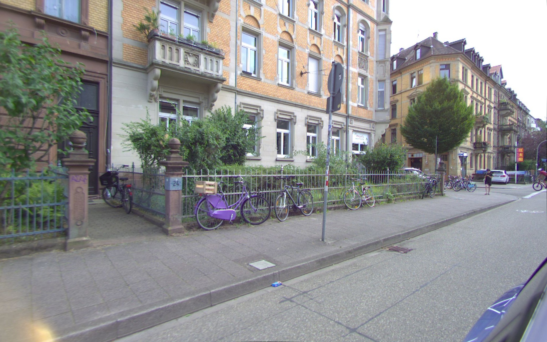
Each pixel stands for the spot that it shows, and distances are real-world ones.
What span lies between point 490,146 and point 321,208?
44337 millimetres

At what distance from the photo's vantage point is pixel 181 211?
5.77 metres

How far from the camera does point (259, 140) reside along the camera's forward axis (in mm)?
14929

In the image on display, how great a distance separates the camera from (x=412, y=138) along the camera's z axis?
23933 mm

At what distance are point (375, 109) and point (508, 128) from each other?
43.2m

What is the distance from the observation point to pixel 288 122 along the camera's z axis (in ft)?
55.3

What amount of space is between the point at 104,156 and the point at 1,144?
5890 mm

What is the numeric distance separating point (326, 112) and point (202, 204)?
45.1ft

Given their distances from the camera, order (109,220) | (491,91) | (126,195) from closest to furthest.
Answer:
(109,220) → (126,195) → (491,91)

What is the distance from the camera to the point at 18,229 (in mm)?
5094

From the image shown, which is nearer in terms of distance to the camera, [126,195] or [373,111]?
[126,195]

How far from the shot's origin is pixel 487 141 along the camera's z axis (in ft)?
131

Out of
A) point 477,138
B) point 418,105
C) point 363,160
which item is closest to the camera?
point 363,160

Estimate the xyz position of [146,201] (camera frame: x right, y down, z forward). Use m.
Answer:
(-3.10, 0.81, 7.10)

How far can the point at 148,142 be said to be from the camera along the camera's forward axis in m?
7.83

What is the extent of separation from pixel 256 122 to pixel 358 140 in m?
9.35

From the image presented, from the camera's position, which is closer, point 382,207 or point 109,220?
point 109,220

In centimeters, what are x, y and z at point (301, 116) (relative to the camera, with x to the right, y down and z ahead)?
(191, -290, 1682)

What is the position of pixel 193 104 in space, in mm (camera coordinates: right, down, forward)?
(-3380, -2692, 12547)

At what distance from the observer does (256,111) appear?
14.8m

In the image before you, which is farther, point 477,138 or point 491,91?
point 491,91

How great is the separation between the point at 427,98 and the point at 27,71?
25657 mm

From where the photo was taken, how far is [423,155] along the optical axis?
37.5m
